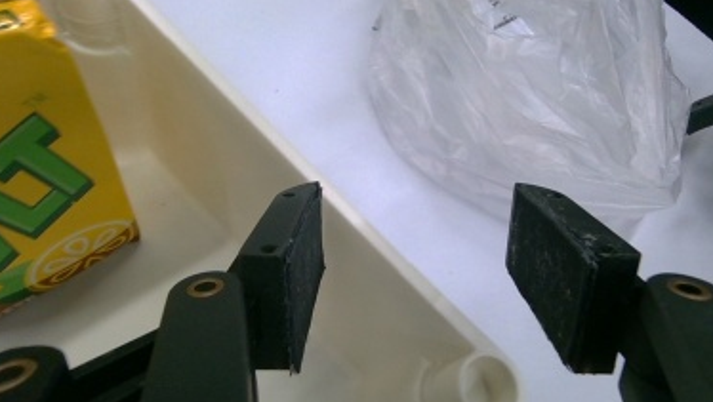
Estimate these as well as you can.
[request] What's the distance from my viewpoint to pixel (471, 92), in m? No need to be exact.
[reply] The depth is 0.21 metres.
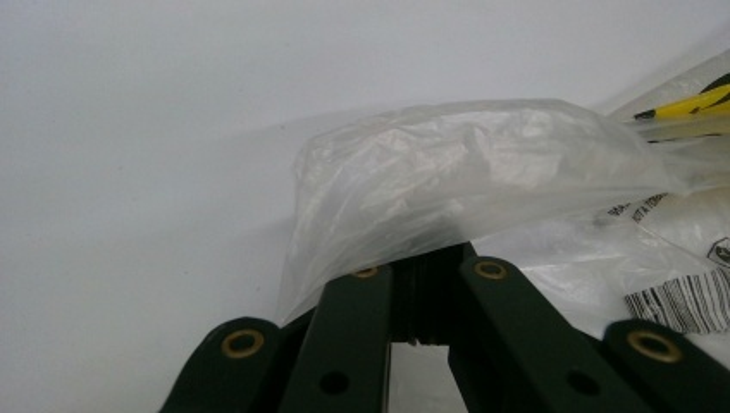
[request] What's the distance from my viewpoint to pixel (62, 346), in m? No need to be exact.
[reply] The depth is 0.09 metres.
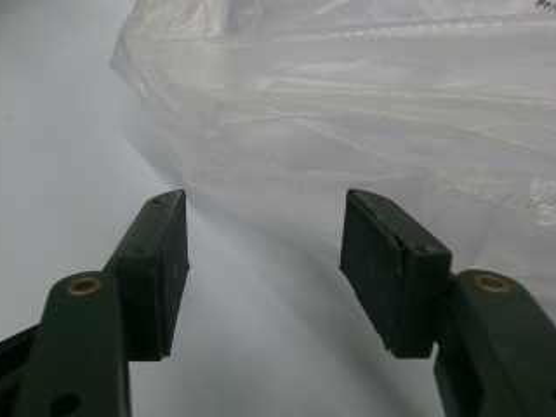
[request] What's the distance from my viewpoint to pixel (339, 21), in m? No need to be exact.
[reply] The depth is 0.19 metres.
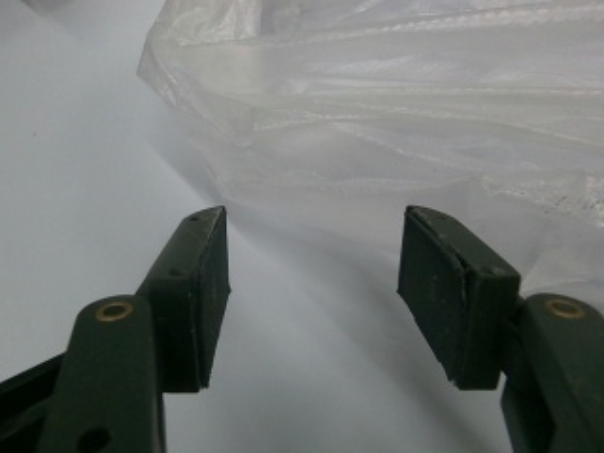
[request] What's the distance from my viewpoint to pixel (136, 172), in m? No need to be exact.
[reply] The depth is 0.18 metres.
